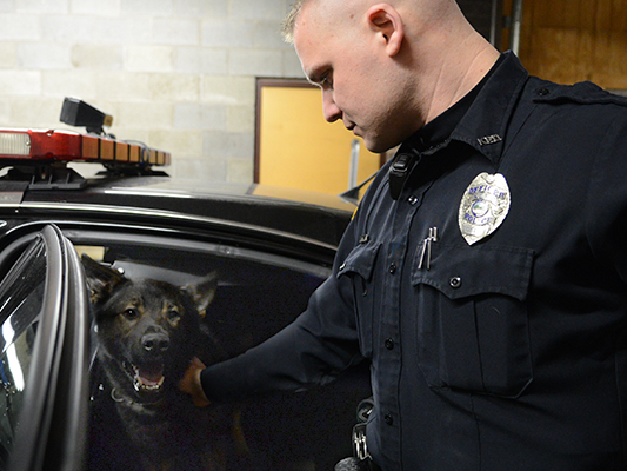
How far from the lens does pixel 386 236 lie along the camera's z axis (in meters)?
0.80

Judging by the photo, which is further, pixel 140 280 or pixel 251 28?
pixel 251 28

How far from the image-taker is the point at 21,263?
910 millimetres

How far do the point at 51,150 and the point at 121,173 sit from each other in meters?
0.59

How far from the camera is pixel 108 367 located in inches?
41.3

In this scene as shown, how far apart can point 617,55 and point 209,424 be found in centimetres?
417

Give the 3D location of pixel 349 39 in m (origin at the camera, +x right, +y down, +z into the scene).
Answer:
(0.05, -0.25, 0.74)

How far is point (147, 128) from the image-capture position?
4329 mm

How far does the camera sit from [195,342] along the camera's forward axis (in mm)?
1101

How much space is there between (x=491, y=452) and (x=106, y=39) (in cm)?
425

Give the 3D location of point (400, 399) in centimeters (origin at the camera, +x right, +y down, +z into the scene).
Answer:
(11, 21, 75)

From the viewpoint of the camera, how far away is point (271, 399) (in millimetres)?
1061

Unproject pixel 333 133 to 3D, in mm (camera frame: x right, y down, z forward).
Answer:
(148, -757, 4413)

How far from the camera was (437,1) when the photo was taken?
2.38ft

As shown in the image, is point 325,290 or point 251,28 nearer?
point 325,290

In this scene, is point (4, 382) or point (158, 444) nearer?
point (4, 382)

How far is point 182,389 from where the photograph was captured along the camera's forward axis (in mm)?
1080

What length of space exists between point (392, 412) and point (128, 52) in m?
4.07

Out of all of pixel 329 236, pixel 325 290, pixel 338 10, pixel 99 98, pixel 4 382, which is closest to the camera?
pixel 4 382

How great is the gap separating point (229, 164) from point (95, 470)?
3562mm

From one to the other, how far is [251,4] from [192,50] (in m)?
0.54

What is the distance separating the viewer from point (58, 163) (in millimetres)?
1278

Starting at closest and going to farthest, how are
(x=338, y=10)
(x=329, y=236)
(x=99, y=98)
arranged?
(x=338, y=10), (x=329, y=236), (x=99, y=98)
